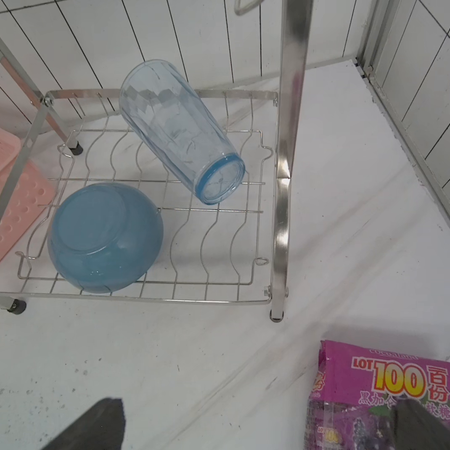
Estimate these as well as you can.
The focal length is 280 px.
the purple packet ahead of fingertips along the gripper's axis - 11.1 centimeters
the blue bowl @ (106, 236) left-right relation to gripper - left
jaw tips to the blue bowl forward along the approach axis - 18.0 centimeters
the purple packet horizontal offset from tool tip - right: 11.0 centimeters
